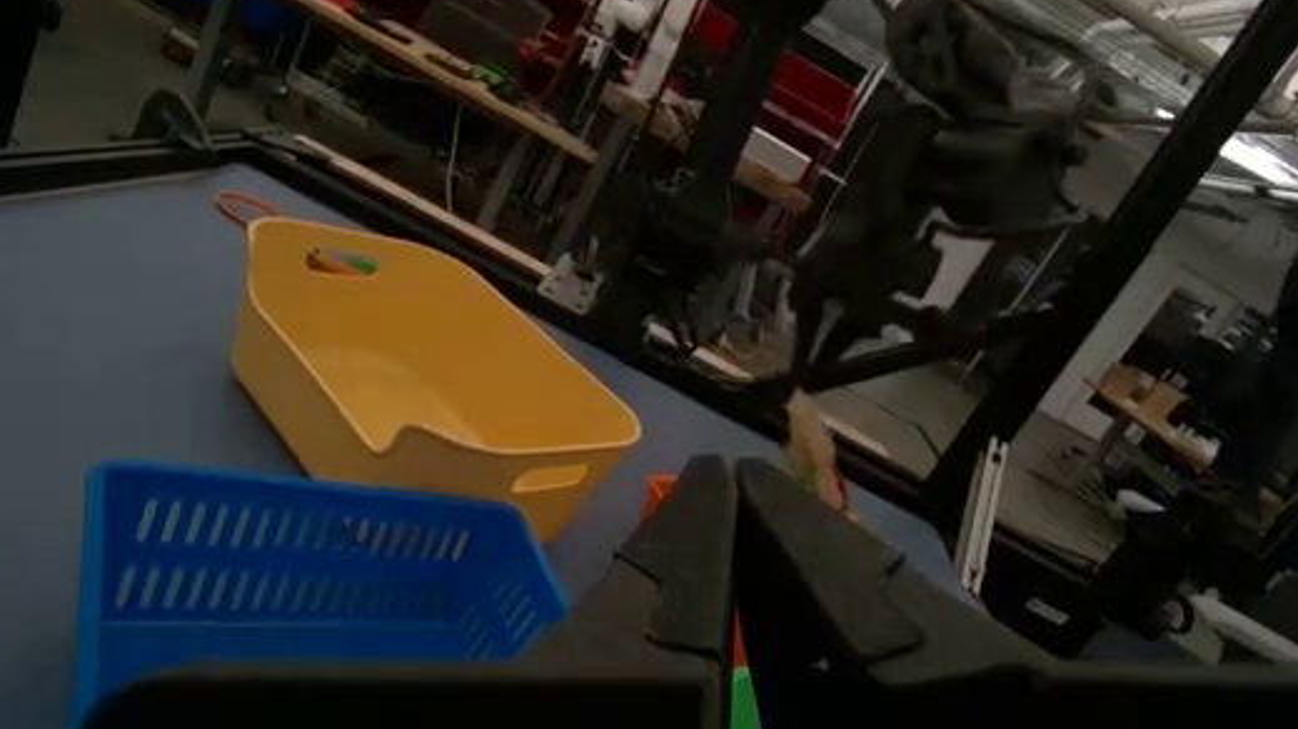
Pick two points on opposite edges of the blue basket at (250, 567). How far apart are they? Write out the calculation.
Real size ≈ 16.0 cm
Edge pixels: (82, 602), (524, 521)
Apparent size = √((524 − 82)² + (602 − 521)²) = 449 px
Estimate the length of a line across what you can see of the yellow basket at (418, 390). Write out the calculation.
Real size ≈ 20.4 cm
Edge pixels: (241, 325), (637, 437)
Apparent size = √((637 − 241)² + (437 − 325)²) = 412 px
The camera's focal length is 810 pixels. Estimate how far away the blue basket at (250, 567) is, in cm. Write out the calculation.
Depth = focal length × real size ÷ apparent size = 810 × 16.0 ÷ 449 = 28.9 cm
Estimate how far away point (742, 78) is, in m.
0.714
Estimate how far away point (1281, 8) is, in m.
0.657
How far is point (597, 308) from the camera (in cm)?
76.0
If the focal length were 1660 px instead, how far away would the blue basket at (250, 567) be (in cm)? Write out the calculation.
Depth = focal length × real size ÷ apparent size = 1660 × 16.0 ÷ 449 = 59.2 cm
